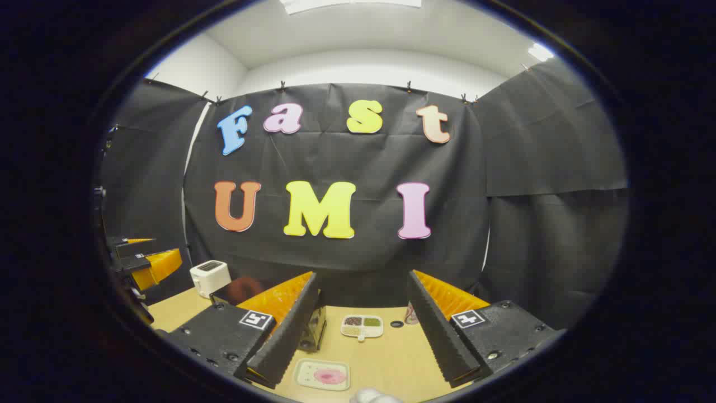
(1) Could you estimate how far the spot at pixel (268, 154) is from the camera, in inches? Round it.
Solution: 33 in
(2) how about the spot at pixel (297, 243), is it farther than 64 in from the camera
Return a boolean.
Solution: False
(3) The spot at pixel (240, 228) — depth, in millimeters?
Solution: 740 mm
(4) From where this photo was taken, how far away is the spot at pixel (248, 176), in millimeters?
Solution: 786 mm
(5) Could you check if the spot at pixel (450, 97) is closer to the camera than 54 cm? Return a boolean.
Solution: False
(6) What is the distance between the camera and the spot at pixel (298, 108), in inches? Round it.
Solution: 35 in
